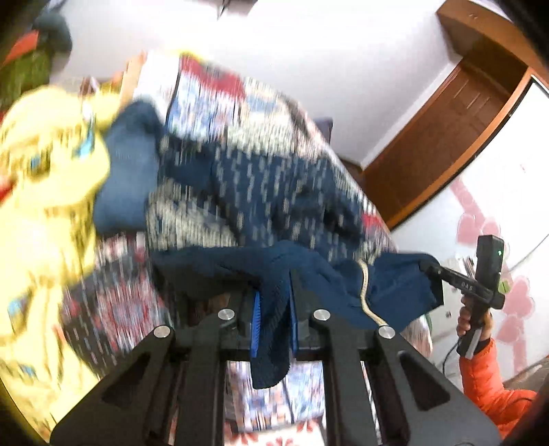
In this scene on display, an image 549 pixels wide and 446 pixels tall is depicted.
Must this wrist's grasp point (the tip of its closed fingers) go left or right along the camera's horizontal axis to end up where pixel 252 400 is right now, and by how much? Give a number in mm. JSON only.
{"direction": "left", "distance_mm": 29}

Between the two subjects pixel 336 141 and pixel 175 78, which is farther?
pixel 336 141

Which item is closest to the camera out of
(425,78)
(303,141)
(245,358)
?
(245,358)

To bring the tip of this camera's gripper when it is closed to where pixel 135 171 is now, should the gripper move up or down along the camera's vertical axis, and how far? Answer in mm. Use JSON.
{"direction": "up", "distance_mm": 117}

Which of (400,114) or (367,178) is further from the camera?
(367,178)

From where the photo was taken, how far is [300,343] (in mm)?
65

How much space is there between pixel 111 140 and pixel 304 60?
1367 millimetres

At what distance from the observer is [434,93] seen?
4.522 ft

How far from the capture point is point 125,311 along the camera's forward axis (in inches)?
7.63

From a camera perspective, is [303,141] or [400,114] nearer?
[303,141]

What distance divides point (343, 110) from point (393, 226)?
105.5 cm

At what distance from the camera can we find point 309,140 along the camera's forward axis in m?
0.710

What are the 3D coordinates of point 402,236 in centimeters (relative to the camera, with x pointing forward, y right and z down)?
(128.7, 89.5, 10.6)

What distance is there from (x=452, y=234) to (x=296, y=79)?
4.791ft

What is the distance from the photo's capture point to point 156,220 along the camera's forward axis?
259mm

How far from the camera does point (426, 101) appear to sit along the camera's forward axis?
4.867 ft

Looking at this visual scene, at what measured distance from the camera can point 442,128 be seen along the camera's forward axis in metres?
1.379

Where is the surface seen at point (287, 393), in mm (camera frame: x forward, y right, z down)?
(222, 17, 241)

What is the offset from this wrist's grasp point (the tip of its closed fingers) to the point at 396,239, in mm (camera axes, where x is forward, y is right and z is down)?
(1197, 870, 98)

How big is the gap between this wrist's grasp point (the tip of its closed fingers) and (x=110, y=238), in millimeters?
266

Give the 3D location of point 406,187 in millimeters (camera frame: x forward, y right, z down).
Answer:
(1759, 1293, -337)

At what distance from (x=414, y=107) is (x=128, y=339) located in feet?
8.370

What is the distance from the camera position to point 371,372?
0.056m

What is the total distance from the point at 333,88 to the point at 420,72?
1031 millimetres

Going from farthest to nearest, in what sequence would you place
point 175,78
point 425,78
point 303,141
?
point 425,78 → point 303,141 → point 175,78

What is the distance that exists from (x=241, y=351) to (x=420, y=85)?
243.7 centimetres

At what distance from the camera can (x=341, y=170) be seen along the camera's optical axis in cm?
72.2
